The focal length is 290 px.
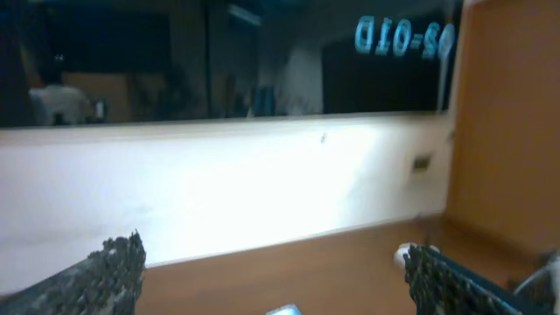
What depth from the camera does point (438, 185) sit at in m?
1.117

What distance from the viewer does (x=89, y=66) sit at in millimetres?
660

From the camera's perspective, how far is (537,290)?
16.89 inches

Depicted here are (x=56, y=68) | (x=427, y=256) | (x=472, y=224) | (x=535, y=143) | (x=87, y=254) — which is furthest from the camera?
(x=472, y=224)

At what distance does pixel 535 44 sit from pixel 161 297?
4.010ft

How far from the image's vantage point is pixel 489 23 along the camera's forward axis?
930 mm

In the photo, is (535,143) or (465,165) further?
(465,165)

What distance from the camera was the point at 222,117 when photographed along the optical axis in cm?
79.7

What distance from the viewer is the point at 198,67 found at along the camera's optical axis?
74.9 centimetres

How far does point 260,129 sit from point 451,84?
0.785m

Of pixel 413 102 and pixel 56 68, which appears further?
pixel 413 102

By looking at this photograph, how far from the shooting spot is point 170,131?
73.1cm

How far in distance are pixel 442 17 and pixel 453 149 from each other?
48.9 cm

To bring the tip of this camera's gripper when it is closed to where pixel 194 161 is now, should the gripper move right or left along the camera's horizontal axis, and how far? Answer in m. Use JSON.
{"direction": "left", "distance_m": 0.229}

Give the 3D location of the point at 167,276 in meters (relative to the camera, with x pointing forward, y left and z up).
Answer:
(0.742, 0.298, -0.312)

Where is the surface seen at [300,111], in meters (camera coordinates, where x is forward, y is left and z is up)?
(0.884, -0.061, 0.144)

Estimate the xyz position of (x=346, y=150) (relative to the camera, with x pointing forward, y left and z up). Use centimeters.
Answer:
(92.4, -21.2, 2.3)

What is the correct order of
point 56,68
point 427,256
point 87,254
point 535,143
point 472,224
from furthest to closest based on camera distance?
point 472,224 > point 535,143 > point 87,254 > point 56,68 > point 427,256

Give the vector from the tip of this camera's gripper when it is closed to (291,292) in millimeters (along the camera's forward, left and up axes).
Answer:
(596, -28, -295)

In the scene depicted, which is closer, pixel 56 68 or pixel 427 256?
pixel 427 256

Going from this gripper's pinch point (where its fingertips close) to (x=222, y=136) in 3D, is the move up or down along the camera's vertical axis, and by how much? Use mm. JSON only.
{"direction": "up", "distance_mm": 91}

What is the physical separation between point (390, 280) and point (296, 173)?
1.276 ft

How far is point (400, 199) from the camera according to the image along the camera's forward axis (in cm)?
106.0

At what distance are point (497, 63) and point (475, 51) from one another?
0.096 meters

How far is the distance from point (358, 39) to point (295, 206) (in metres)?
0.572

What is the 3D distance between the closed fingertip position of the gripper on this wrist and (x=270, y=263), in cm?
76.1

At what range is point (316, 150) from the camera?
2.900 ft
